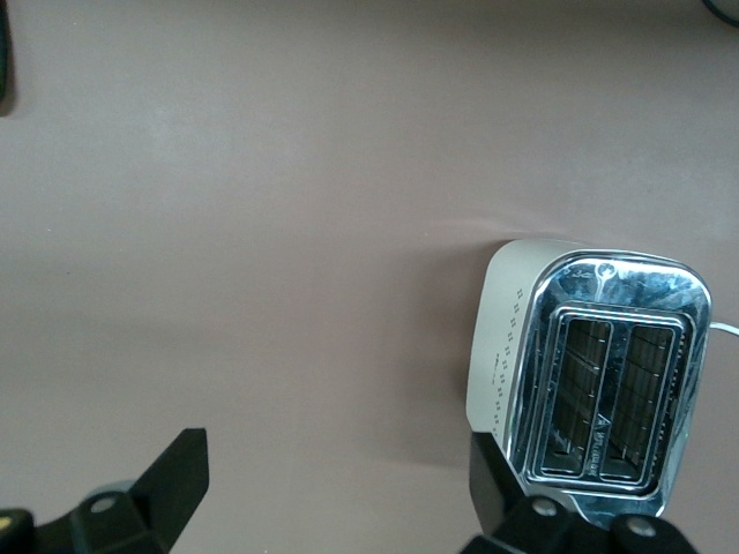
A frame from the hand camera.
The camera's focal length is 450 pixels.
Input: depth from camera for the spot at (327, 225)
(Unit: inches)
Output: 20.7
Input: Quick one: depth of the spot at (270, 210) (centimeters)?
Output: 52.3
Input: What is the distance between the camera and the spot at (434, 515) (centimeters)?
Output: 58.1
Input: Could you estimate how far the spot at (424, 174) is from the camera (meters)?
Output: 0.517
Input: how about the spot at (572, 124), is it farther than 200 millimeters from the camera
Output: Yes.
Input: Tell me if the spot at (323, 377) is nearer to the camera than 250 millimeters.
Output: No.
